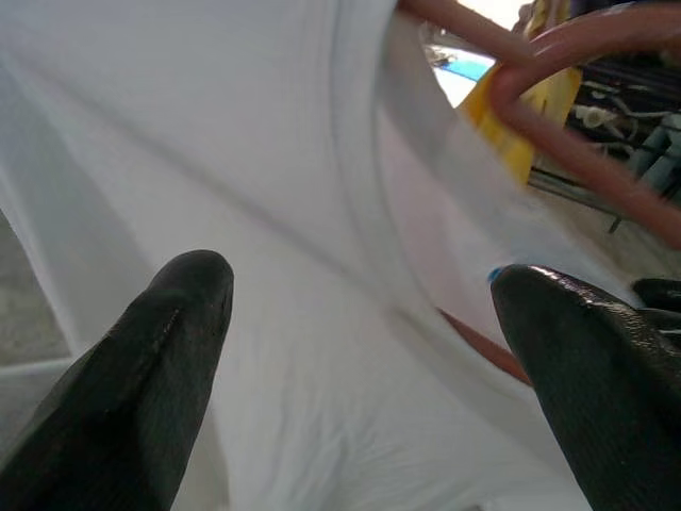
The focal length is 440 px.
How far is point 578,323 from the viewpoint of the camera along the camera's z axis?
0.252 feet

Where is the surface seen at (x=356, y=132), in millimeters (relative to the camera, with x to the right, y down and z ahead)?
(5, -50, 174)

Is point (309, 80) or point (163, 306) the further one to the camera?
point (309, 80)

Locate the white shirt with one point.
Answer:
(266, 213)

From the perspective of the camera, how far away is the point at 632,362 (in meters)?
0.064

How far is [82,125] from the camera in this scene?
0.193 metres

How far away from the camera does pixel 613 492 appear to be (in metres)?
0.066

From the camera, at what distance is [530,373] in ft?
0.295

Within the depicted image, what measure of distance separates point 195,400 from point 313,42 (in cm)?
13.8

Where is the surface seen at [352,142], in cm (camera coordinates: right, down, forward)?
(0.3, -4.7, 17.7)

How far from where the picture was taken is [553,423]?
0.080 metres

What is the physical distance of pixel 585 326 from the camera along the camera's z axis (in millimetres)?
75

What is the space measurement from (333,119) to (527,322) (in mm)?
116

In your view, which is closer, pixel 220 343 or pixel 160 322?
pixel 160 322

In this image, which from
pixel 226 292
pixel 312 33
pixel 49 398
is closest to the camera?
pixel 49 398

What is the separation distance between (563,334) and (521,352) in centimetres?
1.4

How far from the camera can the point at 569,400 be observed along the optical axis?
77mm

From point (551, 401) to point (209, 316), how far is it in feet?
0.216
